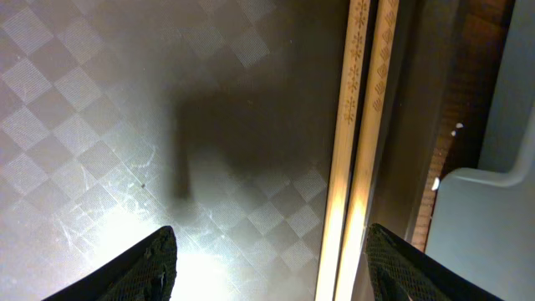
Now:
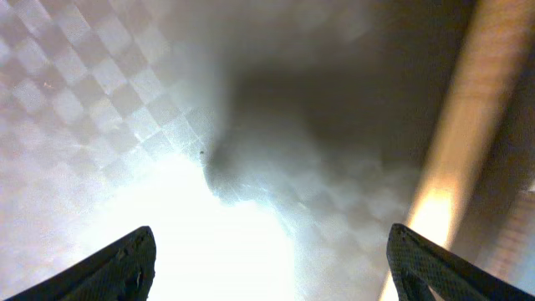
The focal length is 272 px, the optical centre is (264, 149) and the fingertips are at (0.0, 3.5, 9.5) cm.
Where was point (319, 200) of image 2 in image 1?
[241, 228]
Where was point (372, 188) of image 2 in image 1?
[290, 208]
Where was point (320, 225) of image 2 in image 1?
[247, 255]
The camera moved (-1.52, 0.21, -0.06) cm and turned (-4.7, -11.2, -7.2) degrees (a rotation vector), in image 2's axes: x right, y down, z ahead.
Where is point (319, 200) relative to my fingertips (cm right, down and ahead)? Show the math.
In image 1: (241, 228)
Lens distortion: small
With the camera's turn undone = (241, 228) rotated by (4.7, 11.2, 7.2) degrees = (286, 204)
Parallax in x = 286 - 319 = -33 px
Pixels from centre = 286 - 264 = 22 px
Depth = (focal length * move right - pixels from centre * move ahead) / parallax = (272 * (-1.52) - 22 * (-0.06)) / (-33) = (-413.44 - (-1.32)) / (-33) = -412.12 / (-33) = 12.5 cm
Right of the camera = (x - centre x) * depth / focal length = (319 - 264) * 12.5 / 272 = 2.5 cm
Down from the camera = (y - centre y) * depth / focal length = (200 - 149) * 12.5 / 272 = 2.3 cm
From the fingertips = (right, down, depth) - fingertips = (2.5, 2.3, 12.5) - (0.0, 3.5, 9.5) = (2.5, -1.2, 3.0) cm
Between the fingers? no
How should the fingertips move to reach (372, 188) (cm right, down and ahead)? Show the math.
In image 1: (290, 208)
Lens distortion: small
With the camera's turn undone = (290, 208) rotated by (4.7, 11.2, 7.2) degrees = (338, 193)
Parallax in x = 338 - 372 = -34 px
Pixels from centre = 338 - 264 = 74 px
Depth = (focal length * move right - pixels from centre * move ahead) / parallax = (272 * (-1.52) - 74 * (-0.06)) / (-34) = (-413.44 - (-4.44)) / (-34) = -409 / (-34) = 12.0 cm
Right of the camera = (x - centre x) * depth / focal length = (372 - 264) * 12.0 / 272 = 4.8 cm
Down from the camera = (y - centre y) * depth / focal length = (188 - 149) * 12.0 / 272 = 1.7 cm
From the fingertips = (right, down, depth) - fingertips = (4.8, 1.7, 12.0) - (0.0, 3.5, 9.5) = (4.8, -1.8, 2.5) cm
Between the fingers? no
